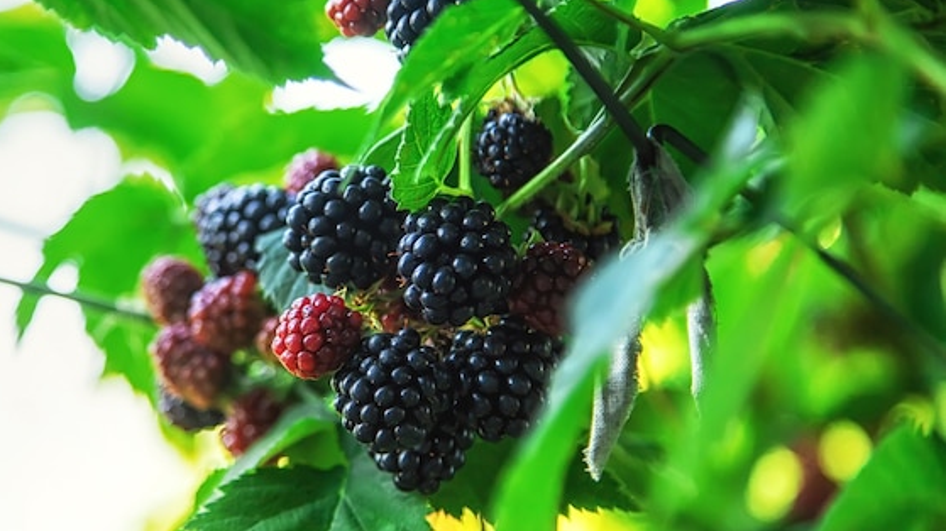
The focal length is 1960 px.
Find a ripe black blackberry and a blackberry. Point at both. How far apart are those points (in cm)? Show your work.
Ripe black blackberry: pixel (393, 391), depth ≈ 35.0 cm
Blackberry: pixel (456, 261), depth ≈ 33.7 cm
Gap in the image plane ≈ 2.6 cm
Depth gap = 35.0 − 33.7 = 1.3 cm
Distance = √(gap in the image plane² + depth gap²) = √(2.6² + 1.3²) = 2.9 cm
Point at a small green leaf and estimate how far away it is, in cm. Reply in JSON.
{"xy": [422, 154], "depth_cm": 33.6}
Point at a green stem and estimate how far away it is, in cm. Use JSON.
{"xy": [589, 134], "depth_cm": 34.6}
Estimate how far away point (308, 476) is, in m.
0.406
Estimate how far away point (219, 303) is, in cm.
42.7
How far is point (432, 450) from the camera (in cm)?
36.4
